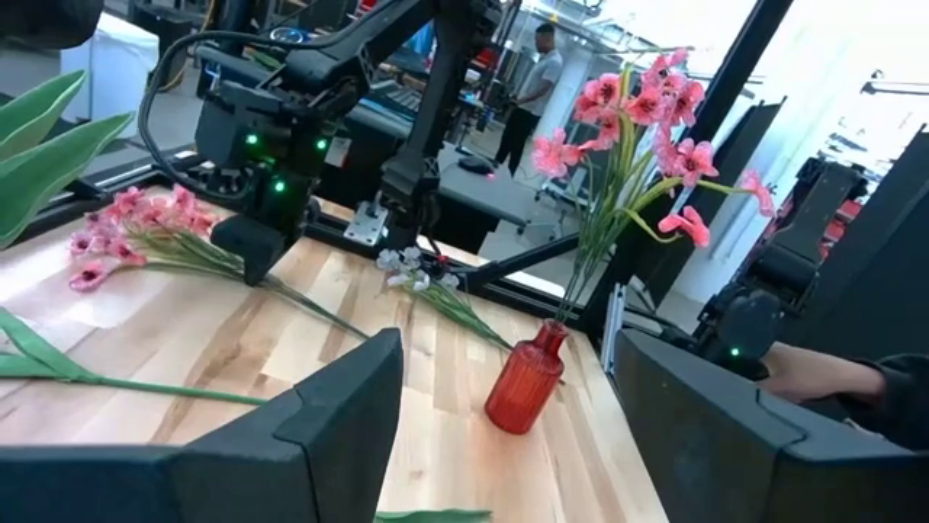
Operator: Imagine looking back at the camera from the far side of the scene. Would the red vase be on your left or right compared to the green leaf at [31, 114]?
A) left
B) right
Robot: A)
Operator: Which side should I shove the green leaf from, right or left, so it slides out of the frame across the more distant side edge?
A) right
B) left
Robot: B)
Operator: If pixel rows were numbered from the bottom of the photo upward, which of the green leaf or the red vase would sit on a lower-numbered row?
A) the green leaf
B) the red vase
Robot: B)
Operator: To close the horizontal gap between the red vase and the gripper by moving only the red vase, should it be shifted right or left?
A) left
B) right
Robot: A)
